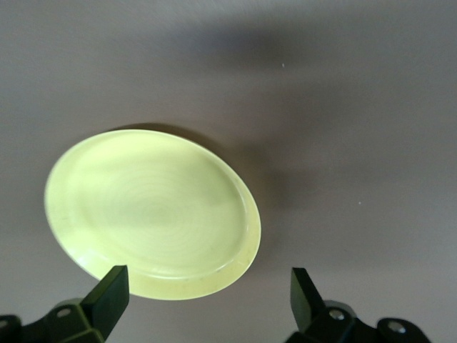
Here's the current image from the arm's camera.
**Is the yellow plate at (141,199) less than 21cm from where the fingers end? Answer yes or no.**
Yes.

